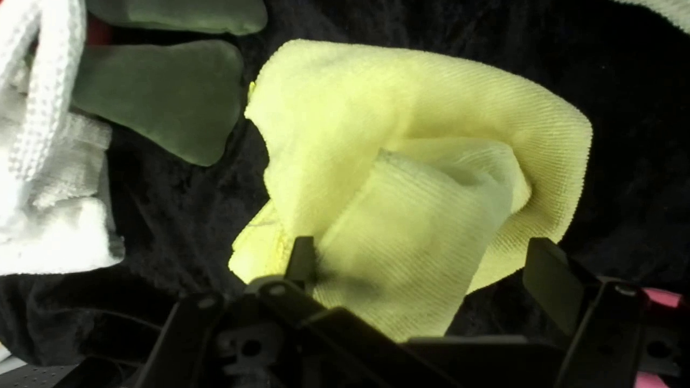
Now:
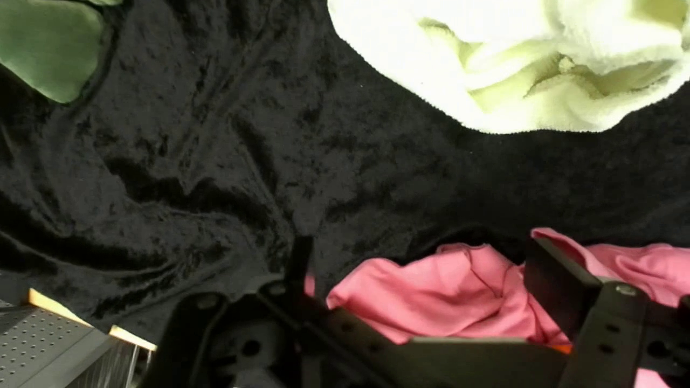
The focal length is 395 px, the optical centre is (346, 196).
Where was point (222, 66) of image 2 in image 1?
hidden
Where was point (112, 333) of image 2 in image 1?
out of view
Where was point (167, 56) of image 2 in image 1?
hidden
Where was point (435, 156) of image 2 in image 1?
out of view
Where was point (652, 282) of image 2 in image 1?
out of view
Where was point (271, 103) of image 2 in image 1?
hidden
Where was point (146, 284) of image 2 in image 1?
hidden
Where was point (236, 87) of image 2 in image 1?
hidden
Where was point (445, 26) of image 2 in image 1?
out of view
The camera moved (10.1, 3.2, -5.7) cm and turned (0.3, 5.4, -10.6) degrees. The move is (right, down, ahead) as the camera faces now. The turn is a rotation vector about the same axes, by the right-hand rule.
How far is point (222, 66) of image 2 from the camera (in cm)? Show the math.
In image 1: hidden, so can't triangulate
Estimated depth ≈ 26.0 cm
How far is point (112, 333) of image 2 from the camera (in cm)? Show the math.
In image 1: out of view, so can't triangulate
Estimated depth ≈ 33.3 cm
